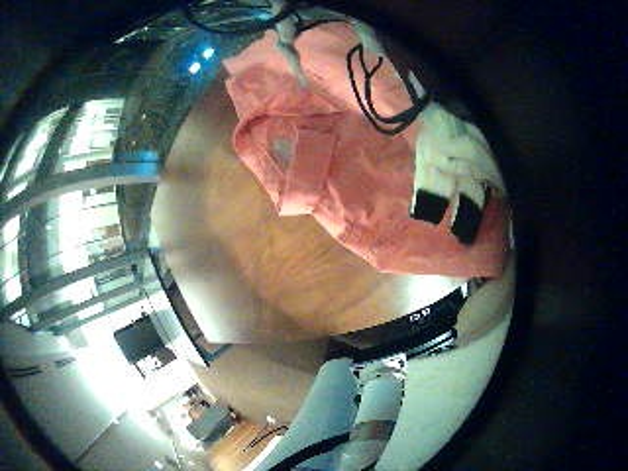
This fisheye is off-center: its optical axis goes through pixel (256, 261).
Looking through the camera, point (238, 381) is about 2.30 m away.
From the lens, point (299, 281) is about 0.22 m away.
Comparing point (332, 305) and point (128, 303), the smaller distance from the camera belongs to point (332, 305).
A string stretched from point (238, 381) to point (299, 281) would measure 3.10 m.
The distance from point (332, 305) to point (128, 279) is 5.58 m.
The image puts point (189, 381) at a depth of 4.87 m.
Depth comparison of point (256, 350) and point (128, 279): the farther is point (128, 279).
